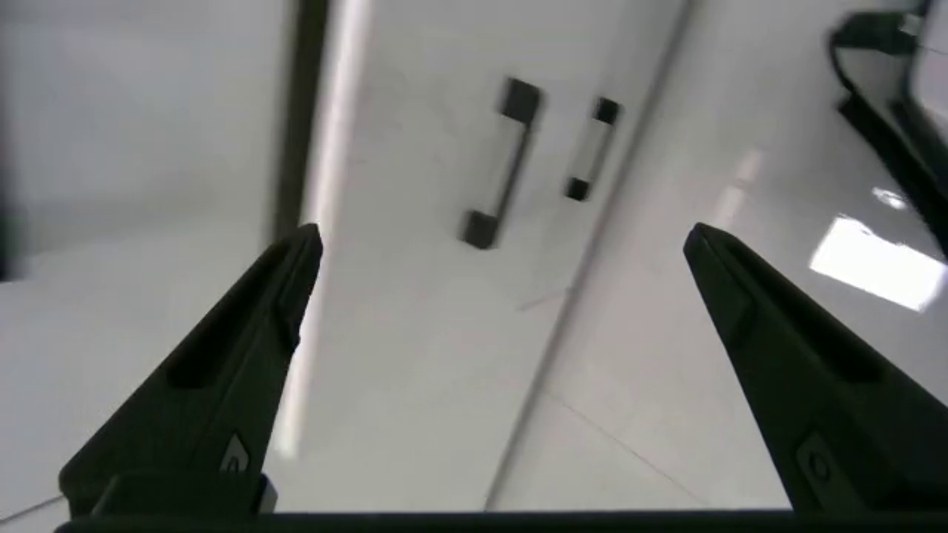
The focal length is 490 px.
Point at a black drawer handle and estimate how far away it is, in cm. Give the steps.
Pixel: (590, 156)
Opposite edges: (576, 198), (611, 101)
Apparent size = sqrt((611 - 576)^2 + (198 - 101)^2) = 103 px
Real size ≈ 8.5 cm
Distance = focal length * real size / apparent size = 490 * 8.5 / 103 = 40.4 cm
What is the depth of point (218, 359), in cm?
8.8
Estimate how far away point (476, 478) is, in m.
0.560
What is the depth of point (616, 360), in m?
0.722
